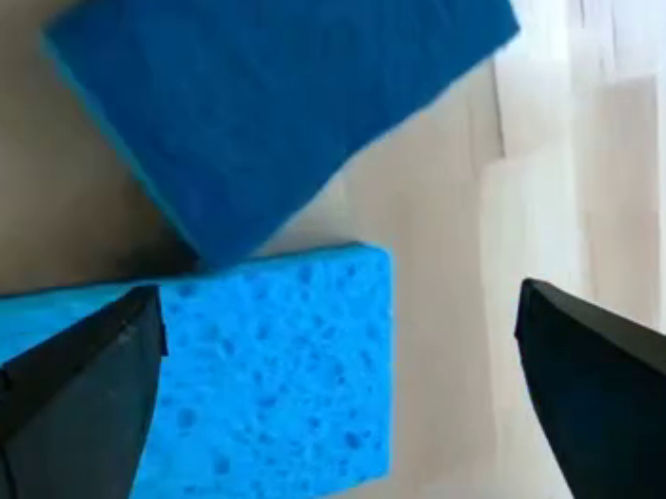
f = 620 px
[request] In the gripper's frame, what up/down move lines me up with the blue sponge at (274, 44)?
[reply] Up 0.044 m.
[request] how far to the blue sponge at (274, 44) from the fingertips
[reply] Approximately 0.066 m.
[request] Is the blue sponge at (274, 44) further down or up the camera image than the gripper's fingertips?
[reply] Up.
